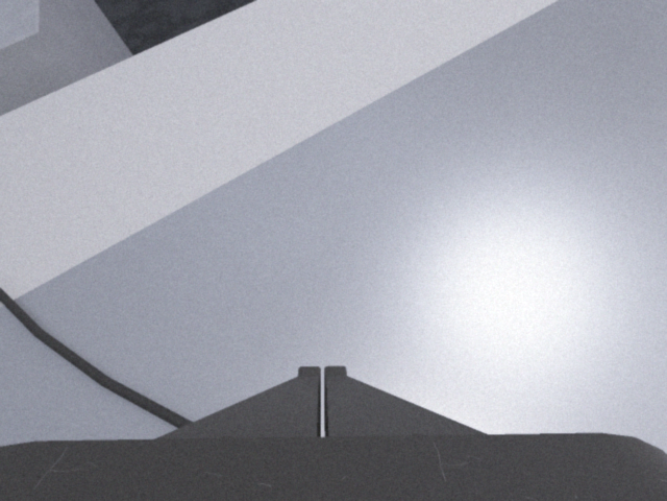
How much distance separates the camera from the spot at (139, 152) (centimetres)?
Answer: 26.5 centimetres.
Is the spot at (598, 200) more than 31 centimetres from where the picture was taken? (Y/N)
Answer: N.
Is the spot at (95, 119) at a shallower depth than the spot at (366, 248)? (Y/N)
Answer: N.
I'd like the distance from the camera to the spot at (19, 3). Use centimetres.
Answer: 99.6 centimetres.
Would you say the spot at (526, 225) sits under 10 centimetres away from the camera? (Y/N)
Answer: N.
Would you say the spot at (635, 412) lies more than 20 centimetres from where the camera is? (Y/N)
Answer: N.
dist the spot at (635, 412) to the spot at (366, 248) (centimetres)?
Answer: 11.1 centimetres.
